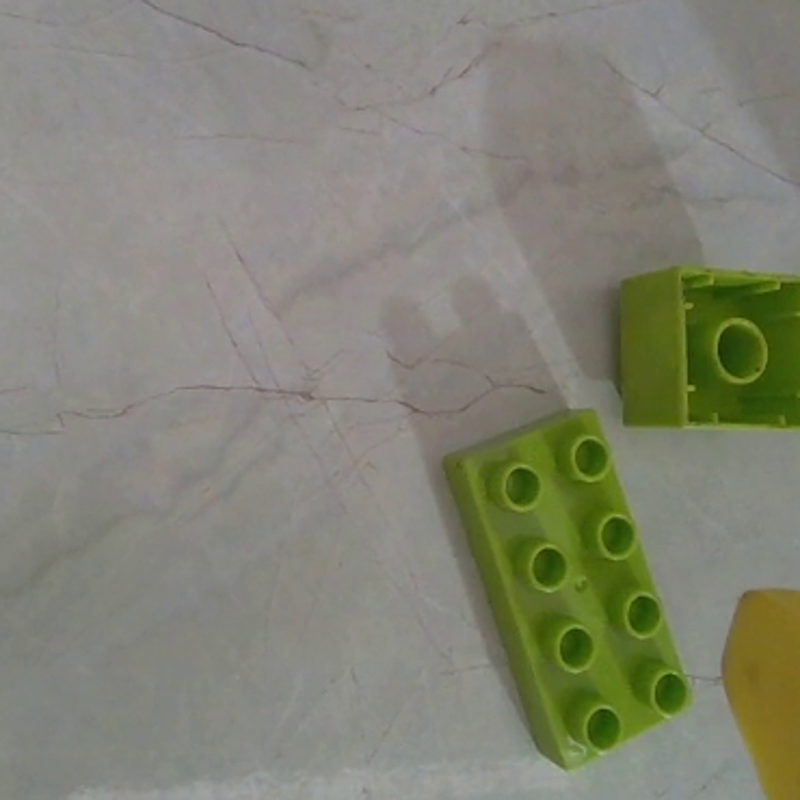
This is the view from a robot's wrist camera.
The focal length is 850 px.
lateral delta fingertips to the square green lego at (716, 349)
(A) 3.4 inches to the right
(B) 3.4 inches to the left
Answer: (A)
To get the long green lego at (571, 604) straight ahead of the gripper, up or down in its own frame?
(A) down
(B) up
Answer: (A)
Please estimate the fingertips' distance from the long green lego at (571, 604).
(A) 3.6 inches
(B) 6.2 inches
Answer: (A)
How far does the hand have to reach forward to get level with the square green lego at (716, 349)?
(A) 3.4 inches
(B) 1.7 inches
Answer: (A)
